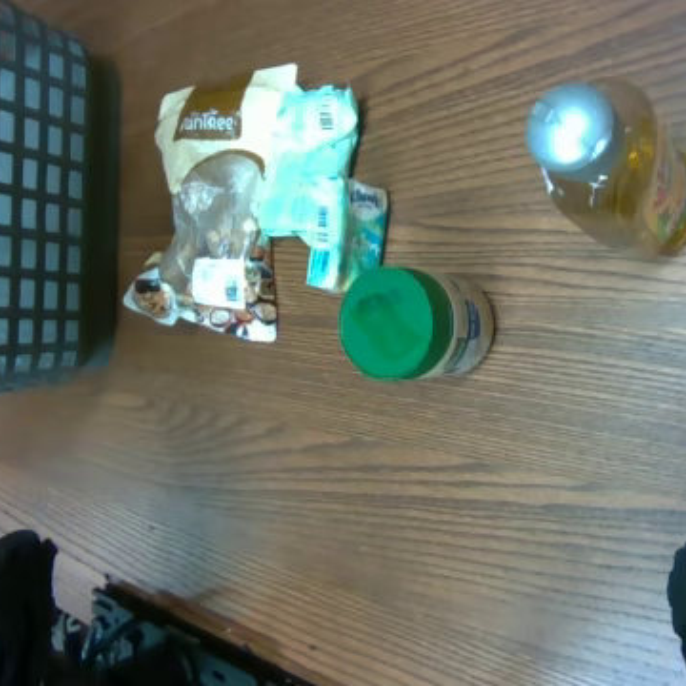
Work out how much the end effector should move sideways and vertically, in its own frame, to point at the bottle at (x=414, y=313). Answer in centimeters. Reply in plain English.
The sideways and vertical offset from the gripper's axis to the bottle at (x=414, y=313) is 1.9 centimeters right and 5.8 centimeters down.

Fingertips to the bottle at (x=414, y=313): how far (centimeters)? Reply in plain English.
The bottle at (x=414, y=313) is located 25.5 centimeters from the end effector's fingertips.

